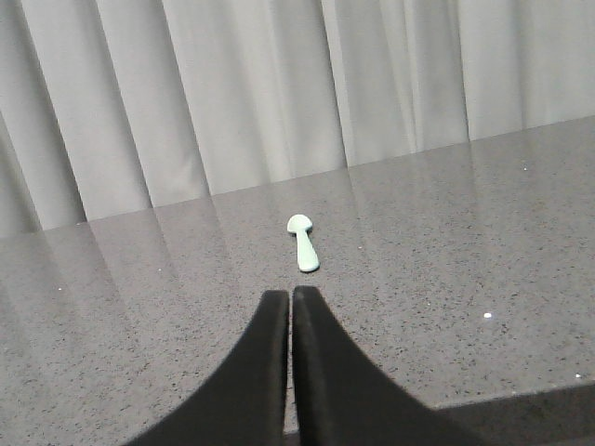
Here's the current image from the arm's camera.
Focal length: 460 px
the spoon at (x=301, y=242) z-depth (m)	0.539
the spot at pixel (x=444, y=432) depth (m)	0.061
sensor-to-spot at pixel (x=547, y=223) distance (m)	0.467
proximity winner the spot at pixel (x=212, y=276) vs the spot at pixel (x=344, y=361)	spot at pixel (x=344, y=361)
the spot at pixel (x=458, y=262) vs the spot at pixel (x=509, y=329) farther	spot at pixel (x=458, y=262)
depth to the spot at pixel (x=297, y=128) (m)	0.871
